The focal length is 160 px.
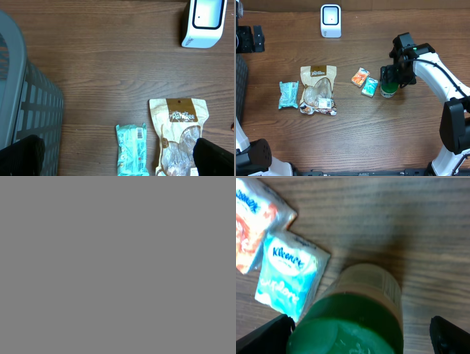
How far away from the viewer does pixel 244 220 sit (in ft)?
0.441

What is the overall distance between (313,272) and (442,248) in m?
0.112

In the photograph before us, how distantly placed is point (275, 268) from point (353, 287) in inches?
3.08

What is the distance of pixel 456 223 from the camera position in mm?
121

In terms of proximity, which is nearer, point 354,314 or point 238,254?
point 354,314

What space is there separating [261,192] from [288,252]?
0.172 feet

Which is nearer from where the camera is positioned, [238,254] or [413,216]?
[413,216]

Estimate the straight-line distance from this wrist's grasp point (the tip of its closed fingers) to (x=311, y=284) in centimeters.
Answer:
7.0

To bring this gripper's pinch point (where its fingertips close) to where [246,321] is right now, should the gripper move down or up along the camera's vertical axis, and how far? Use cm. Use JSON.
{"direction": "down", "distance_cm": 4.0}

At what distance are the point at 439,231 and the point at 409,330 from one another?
105mm

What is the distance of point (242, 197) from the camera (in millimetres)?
128

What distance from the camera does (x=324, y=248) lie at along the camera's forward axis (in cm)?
15.8

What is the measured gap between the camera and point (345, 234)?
0.485 feet

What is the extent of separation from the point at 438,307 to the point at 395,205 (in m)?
0.105

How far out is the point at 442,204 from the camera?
4.70 inches

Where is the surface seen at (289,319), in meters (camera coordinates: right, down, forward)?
(-0.038, 0.032, 0.099)

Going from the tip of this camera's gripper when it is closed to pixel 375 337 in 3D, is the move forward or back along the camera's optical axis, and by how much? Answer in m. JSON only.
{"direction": "back", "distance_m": 0.023}

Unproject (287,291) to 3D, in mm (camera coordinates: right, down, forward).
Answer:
(-58, 23, 146)

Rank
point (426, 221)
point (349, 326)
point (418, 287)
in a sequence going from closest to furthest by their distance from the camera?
point (349, 326)
point (426, 221)
point (418, 287)

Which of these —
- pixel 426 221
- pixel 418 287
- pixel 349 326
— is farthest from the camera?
pixel 418 287

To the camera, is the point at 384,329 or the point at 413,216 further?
the point at 413,216

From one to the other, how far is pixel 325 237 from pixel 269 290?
0.070 metres

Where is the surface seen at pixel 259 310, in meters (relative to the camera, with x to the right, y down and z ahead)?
(-0.119, 0.056, 0.210)

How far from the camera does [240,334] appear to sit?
9.25 inches

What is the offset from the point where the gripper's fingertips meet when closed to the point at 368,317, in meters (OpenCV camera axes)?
(0.001, -0.009, -0.017)

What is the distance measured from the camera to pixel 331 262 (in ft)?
0.528

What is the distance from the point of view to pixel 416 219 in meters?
0.128
